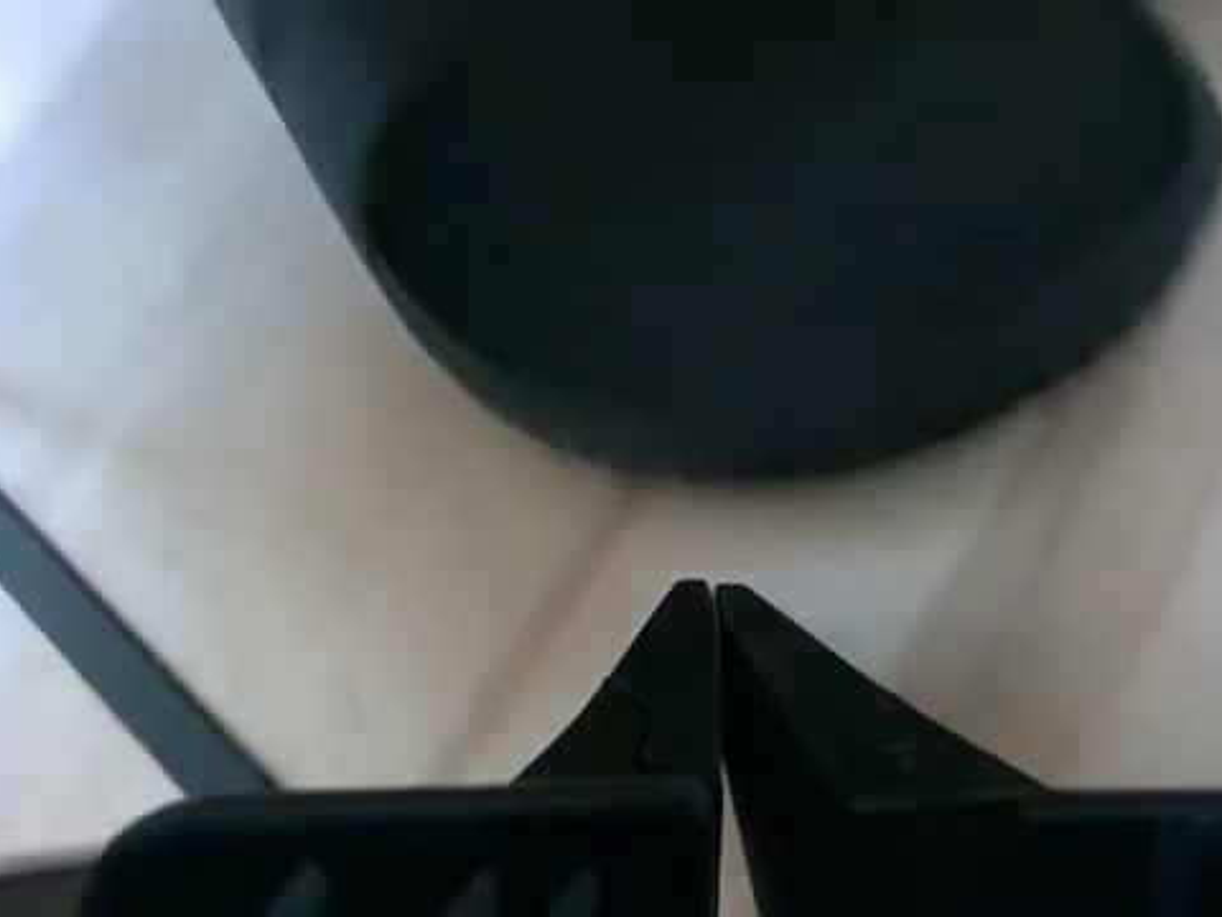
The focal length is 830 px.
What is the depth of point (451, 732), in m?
0.123
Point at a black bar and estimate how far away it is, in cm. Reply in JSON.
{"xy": [182, 734], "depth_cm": 13.7}
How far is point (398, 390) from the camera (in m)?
0.146
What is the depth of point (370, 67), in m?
0.150
